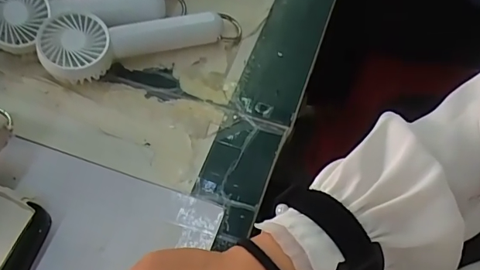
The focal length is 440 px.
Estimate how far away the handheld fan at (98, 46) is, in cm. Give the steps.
Opposite edges: (36, 38), (238, 38)
True size ≈ 16.7 cm
Size in the image = 238 - 36 = 202 px
Depth = focal length · true size / size in the image = 440 · 16.7 / 202 = 36.4 cm
